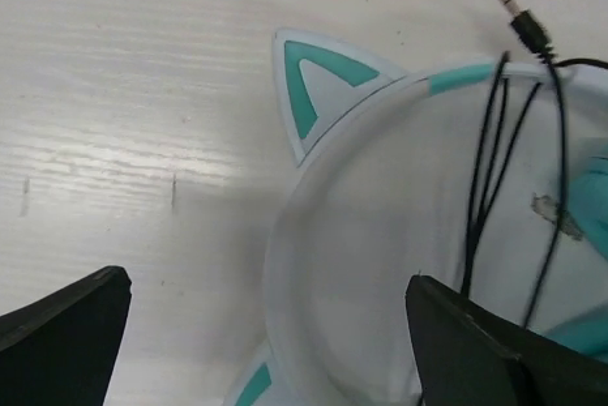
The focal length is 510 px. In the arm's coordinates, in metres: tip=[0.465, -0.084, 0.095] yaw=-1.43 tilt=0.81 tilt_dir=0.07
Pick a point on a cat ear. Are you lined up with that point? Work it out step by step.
Cat ear: at (325, 76)
Going straight down, the gripper lands at: (259, 248)
Error right in the image ≈ 0.027 m
Error up in the image ≈ 0.073 m
Image right, in the arm's axes = (cos(yaw), sin(yaw)) = (cos(-1.43), sin(-1.43)) = (0.140, -0.990)
Image up, in the arm's axes = (-sin(yaw), cos(yaw)) = (0.990, 0.140)
Move = error right × image right + error up × image up = 0.027 × (0.140, -0.990) + 0.073 × (0.990, 0.140) = (0.076, -0.017) m
Target = tip + move = (0.465, -0.084) + (0.076, -0.017) = (0.541, -0.101) m
Length of the move = √(0.076² + (-0.017)²) = 0.078 m
Lined up (within 0.02 m)? 0.078 ≥ 0.02, so no
